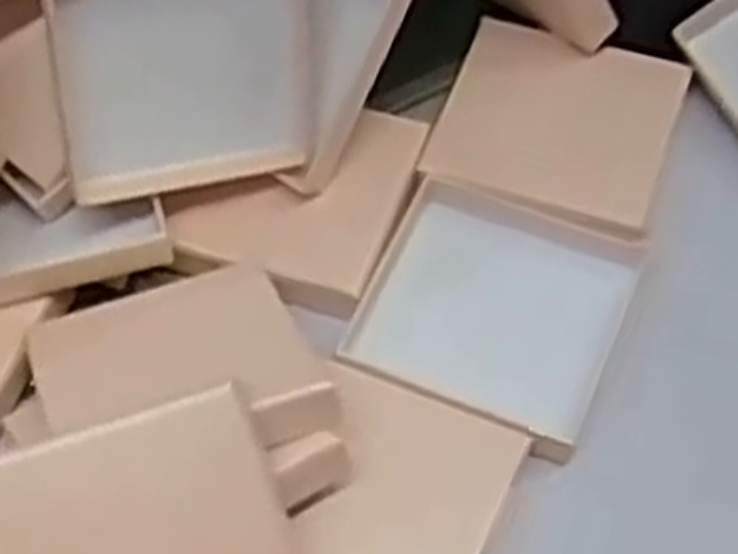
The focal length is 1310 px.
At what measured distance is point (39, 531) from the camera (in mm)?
331

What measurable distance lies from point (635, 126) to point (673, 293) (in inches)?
2.67

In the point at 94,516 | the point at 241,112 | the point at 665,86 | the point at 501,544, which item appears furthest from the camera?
the point at 665,86

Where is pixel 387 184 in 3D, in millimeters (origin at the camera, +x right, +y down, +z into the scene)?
(6, -30, 435)

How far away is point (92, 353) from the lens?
37.6 centimetres

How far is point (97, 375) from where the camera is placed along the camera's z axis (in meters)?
0.365

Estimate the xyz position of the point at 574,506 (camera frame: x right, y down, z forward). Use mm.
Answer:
(60, 67, 382)

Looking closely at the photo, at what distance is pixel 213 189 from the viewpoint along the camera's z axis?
1.357 ft

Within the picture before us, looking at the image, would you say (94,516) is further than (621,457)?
No

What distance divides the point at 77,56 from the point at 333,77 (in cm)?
8.0

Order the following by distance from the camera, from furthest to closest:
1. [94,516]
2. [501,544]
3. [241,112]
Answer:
[241,112], [501,544], [94,516]

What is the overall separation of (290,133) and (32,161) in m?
0.081

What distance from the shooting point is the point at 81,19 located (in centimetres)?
38.0

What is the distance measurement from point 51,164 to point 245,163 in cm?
6.1

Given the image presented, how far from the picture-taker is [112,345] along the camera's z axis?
37.7cm

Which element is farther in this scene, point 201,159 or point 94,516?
point 201,159

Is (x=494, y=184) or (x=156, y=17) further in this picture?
(x=494, y=184)

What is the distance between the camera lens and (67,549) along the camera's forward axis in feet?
1.096

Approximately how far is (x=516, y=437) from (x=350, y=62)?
0.126 metres

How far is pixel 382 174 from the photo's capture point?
1.431 feet

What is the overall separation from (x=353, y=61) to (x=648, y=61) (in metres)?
0.113

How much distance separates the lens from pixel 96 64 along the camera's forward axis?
1.277 ft

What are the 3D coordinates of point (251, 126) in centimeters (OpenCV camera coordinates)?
(-3.7, -4.7, 41.5)
